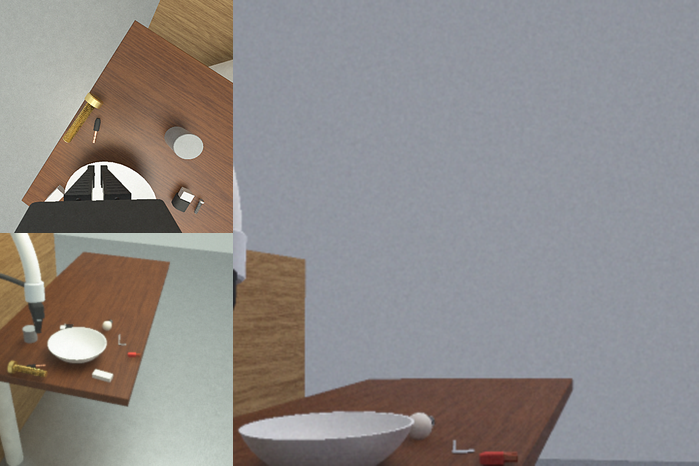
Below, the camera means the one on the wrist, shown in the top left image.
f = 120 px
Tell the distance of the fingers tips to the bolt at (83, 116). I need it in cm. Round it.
Distance is 11 cm.

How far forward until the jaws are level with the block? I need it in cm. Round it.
11 cm more.

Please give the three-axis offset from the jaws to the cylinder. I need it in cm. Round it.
14 cm to the right, 2 cm up and 4 cm forward, gripper frame.

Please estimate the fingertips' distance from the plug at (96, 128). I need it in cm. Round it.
Roughly 11 cm.

